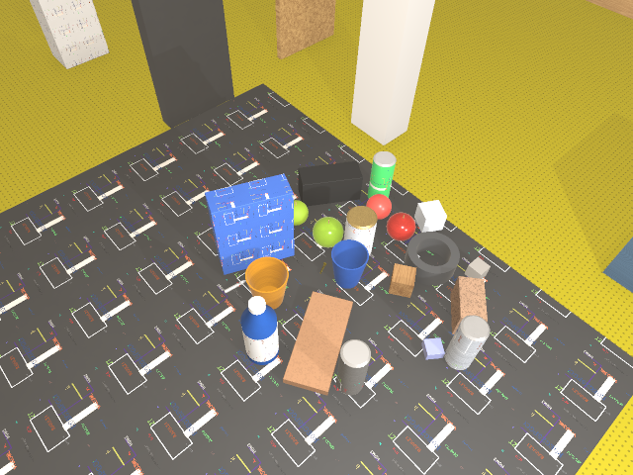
pixel (x=529, y=265) depth (from camera) (cm) ... 194
distance from camera to pixel (x=508, y=330) (cm) ... 106
distance between the cup located at (x=348, y=258) and the can located at (x=382, y=173) (cm) ... 22
the can located at (x=382, y=173) z distance from camera (cm) ... 117
farther item, the box located at (x=318, y=343) vs pixel (x=173, y=220) ... pixel (x=173, y=220)
